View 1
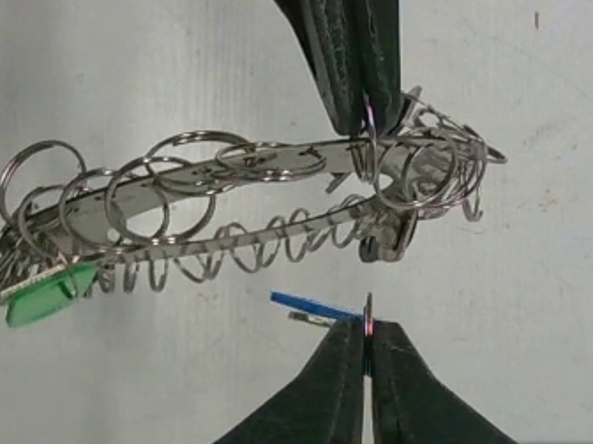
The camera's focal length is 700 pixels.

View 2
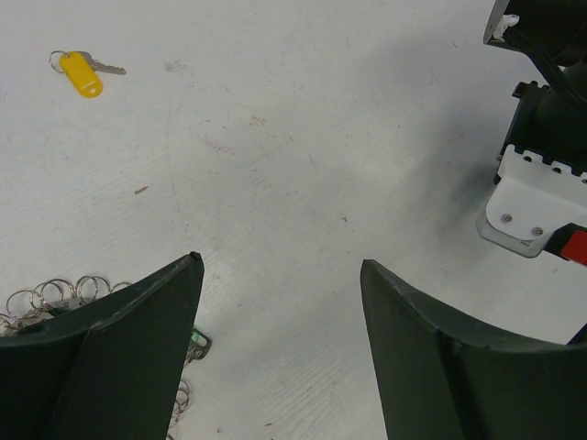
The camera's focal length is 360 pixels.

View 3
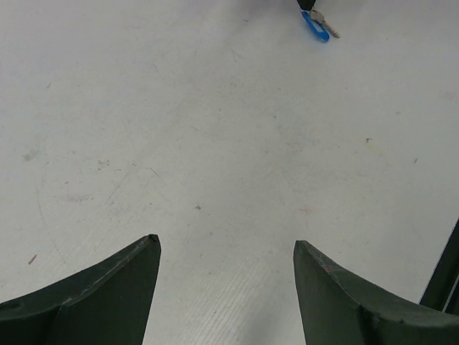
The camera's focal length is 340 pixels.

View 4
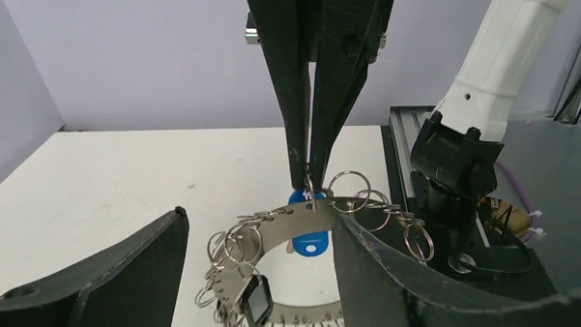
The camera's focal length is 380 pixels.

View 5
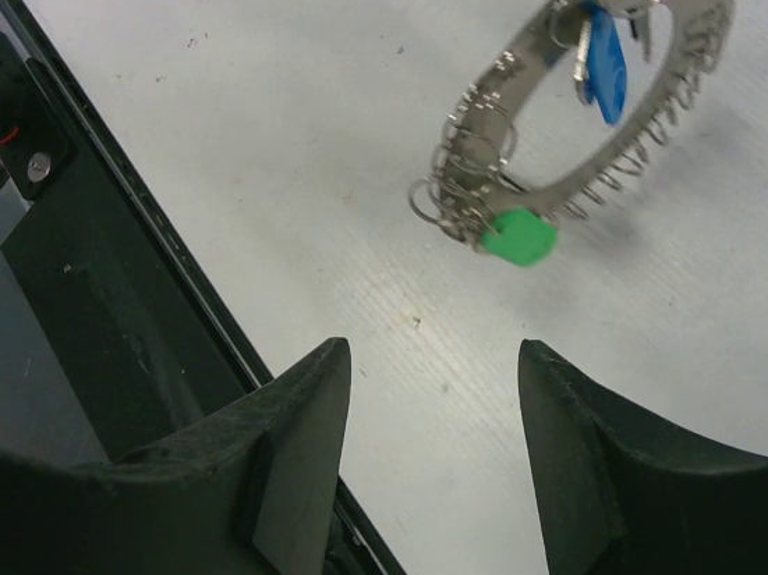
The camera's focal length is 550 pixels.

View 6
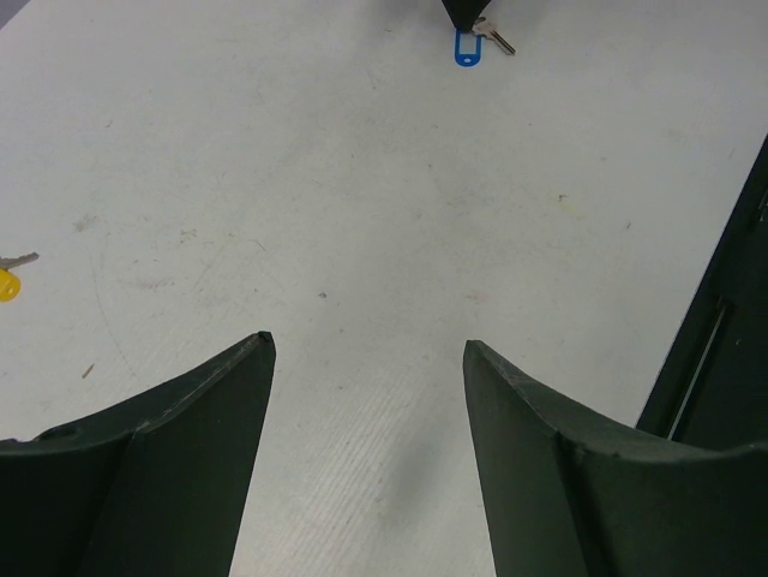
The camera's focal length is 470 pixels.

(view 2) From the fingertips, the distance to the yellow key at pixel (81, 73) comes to 0.30 metres.
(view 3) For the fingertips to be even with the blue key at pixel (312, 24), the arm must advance 0.35 metres.
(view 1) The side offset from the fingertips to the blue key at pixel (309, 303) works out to 0.04 metres to the left.
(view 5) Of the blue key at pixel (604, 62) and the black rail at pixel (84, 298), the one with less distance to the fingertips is the blue key.
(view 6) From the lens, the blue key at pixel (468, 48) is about 0.41 metres away.
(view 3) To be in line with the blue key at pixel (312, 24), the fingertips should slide 0.09 metres to the right.
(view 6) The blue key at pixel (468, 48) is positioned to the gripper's right.
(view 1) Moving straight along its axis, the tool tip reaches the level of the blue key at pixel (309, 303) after 0.15 metres.
